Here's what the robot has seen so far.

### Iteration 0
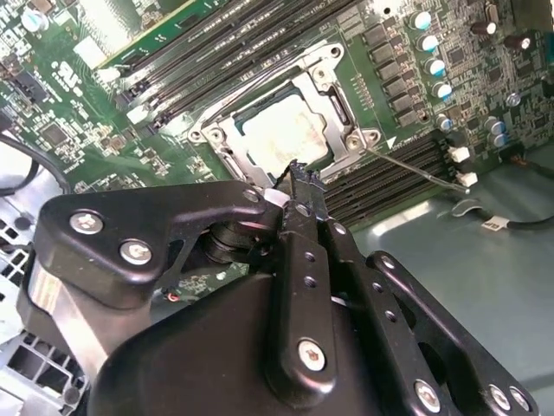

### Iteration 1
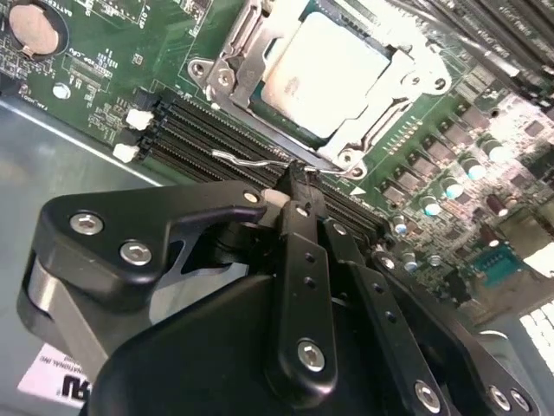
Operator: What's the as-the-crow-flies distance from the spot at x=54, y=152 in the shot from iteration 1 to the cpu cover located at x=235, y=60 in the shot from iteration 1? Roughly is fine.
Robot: Close to 107 mm.
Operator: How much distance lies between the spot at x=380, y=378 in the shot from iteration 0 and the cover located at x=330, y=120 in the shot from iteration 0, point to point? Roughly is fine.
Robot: Around 156 mm.
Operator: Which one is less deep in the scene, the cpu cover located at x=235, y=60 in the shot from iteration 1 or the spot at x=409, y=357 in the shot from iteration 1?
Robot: The spot at x=409, y=357 in the shot from iteration 1, I think.
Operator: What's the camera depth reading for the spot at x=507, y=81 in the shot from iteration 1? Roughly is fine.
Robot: 148 mm or so.
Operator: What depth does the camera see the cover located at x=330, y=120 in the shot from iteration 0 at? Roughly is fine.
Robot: Maybe 200 mm.
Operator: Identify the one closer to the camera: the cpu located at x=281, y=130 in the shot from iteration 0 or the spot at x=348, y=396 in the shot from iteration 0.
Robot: The spot at x=348, y=396 in the shot from iteration 0 is nearer.
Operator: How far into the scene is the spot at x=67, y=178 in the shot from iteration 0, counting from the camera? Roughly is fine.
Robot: The camera is 224 mm from the spot at x=67, y=178 in the shot from iteration 0.
